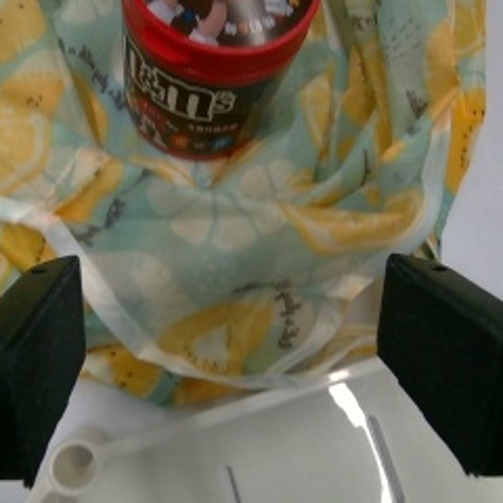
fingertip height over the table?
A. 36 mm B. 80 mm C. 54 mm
B.
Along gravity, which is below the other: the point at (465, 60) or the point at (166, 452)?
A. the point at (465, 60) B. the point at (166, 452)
B.
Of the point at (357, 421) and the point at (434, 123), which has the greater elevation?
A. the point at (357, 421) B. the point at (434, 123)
B.
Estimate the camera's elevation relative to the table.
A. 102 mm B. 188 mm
B.
